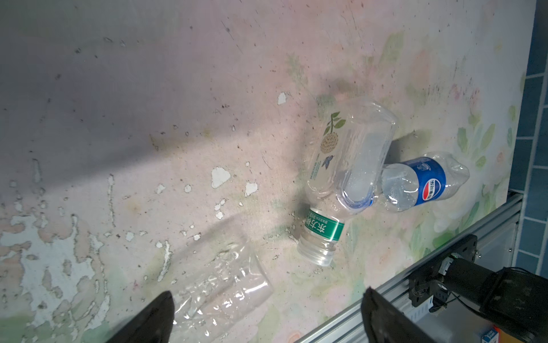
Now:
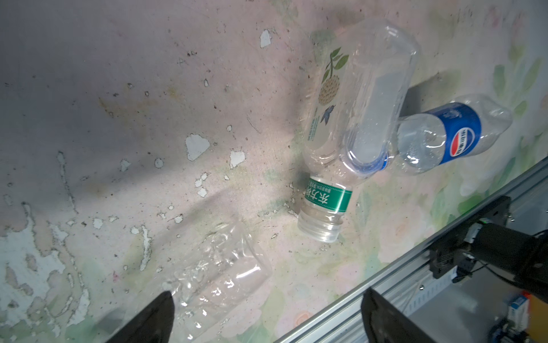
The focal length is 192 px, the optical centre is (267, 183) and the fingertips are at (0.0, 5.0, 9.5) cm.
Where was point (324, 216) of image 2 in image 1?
[321, 243]
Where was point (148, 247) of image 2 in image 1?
[168, 260]
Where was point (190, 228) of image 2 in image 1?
[205, 246]
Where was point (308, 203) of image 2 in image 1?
[307, 230]
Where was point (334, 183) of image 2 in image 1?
[330, 216]
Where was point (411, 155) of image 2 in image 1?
[392, 197]
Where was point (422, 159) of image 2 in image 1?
[401, 201]
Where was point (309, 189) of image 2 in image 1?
[309, 219]
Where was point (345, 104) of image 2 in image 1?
[342, 156]
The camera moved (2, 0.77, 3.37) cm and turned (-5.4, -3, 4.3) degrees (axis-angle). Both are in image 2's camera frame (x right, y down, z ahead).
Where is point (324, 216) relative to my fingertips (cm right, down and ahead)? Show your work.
Same point in image 1: (321, 243)
Lens distortion: small
Without the rotation = (321, 243) rotated by (5.4, 3, -4.3) degrees = (334, 220)
Disparity in x = 334 - 324 = 10 px
Pixels from centre = 334 - 267 = 67 px
Depth = (focal length * move right - pixels from centre * move ahead) / disparity = (192 * 2 - 67 * 3.37) / 10 = (384 - 225.79) / 10 = 158.21 / 10 = 15.8 cm
Right of the camera ≈ 4.7 cm
Down from the camera ≈ 2.5 cm
From the fingertips = (right, down, depth) - fingertips = (4.7, 2.5, 15.8) - (0.0, 5.0, 9.5) = (4.7, -2.5, 6.3) cm
Between the fingers? no
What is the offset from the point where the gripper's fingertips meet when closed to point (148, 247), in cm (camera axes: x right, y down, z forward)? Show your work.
Same point in image 1: (168, 260)
Lens distortion: small
Without the rotation = (168, 260) rotated by (5.4, 3, -4.3) degrees = (188, 245)
Disparity in x = 188 - 148 = 40 px
Pixels from centre = 188 - 267 = -79 px
Depth = (focal length * move right - pixels from centre * move ahead) / disparity = (192 * 2 - (-79) * 3.37) / 40 = (384 - (-266.23)) / 40 = 650.23 / 40 = 16.3 cm
Right of the camera ≈ -10.2 cm
Down from the camera ≈ 5.0 cm
From the fingertips = (right, down, depth) - fingertips = (-10.2, 5.0, 16.3) - (0.0, 5.0, 9.5) = (-10.2, 0.0, 6.8) cm
Between the fingers? no
